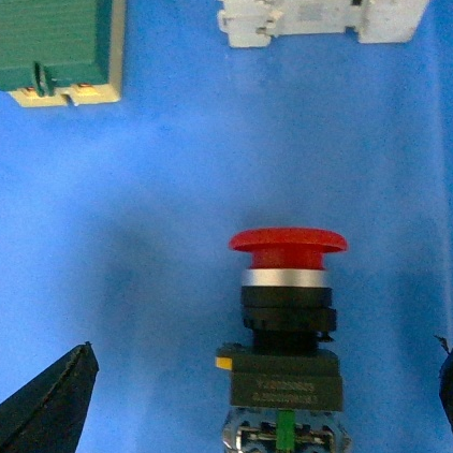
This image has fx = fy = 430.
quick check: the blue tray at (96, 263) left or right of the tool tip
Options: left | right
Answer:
left
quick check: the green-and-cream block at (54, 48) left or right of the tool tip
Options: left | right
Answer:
left
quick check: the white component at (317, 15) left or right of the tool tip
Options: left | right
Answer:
right
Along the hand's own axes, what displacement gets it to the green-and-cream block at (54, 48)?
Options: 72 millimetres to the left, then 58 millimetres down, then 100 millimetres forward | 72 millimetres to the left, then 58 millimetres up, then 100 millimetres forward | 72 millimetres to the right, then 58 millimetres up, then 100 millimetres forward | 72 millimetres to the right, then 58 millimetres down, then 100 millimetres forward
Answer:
72 millimetres to the left, then 58 millimetres up, then 100 millimetres forward
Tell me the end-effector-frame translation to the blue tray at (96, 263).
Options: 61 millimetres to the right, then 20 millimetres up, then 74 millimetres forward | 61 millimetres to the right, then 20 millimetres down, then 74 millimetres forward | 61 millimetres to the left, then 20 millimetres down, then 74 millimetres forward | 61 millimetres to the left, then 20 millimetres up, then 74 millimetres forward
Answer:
61 millimetres to the left, then 20 millimetres down, then 74 millimetres forward
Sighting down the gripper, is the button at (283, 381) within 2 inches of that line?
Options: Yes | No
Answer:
Yes
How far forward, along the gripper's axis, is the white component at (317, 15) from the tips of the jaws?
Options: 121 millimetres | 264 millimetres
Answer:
121 millimetres
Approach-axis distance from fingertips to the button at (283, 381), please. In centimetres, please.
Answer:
1.3 centimetres.
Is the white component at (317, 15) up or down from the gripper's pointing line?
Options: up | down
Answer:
up
